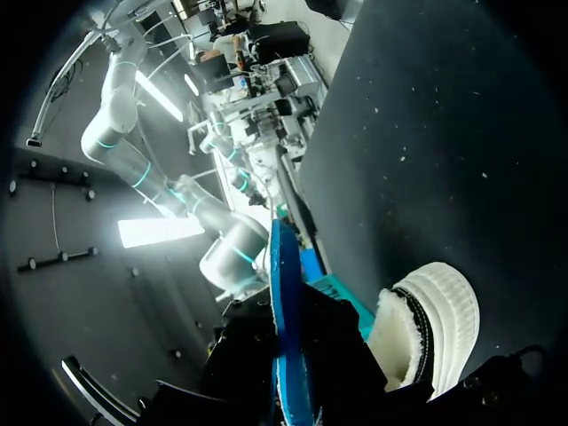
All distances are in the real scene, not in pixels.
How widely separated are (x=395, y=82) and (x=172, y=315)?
341.5 cm

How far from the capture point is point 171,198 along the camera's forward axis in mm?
535

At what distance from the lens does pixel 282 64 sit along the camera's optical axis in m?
1.477

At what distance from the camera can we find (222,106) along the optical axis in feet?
5.474

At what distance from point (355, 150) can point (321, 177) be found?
0.179m

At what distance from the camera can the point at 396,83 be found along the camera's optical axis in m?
0.080

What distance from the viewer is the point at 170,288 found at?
2.539m

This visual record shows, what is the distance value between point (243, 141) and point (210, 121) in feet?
6.629

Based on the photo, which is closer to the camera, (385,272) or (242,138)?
(385,272)

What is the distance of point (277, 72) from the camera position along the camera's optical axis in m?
1.647

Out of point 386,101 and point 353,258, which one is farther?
point 353,258

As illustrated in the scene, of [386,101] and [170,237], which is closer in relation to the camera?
[386,101]

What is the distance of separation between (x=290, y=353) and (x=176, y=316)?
3.375 meters

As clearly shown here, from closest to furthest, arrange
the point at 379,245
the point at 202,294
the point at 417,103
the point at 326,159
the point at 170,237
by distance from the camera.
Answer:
the point at 417,103 → the point at 379,245 → the point at 326,159 → the point at 170,237 → the point at 202,294

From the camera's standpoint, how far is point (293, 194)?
1276mm

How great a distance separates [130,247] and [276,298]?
2.068 meters

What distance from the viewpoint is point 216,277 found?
14.56 inches

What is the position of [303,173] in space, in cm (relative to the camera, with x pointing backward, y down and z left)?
(-55.4, -13.6, -4.0)

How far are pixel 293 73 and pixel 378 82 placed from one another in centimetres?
186.1

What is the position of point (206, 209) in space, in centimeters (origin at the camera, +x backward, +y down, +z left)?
(-47.5, -2.4, 22.7)

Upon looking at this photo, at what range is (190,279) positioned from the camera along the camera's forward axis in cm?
318.8

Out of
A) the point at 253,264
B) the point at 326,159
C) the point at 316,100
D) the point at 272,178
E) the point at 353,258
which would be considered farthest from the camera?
the point at 272,178

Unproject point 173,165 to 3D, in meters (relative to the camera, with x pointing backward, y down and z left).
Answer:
(-3.436, -1.169, 2.564)
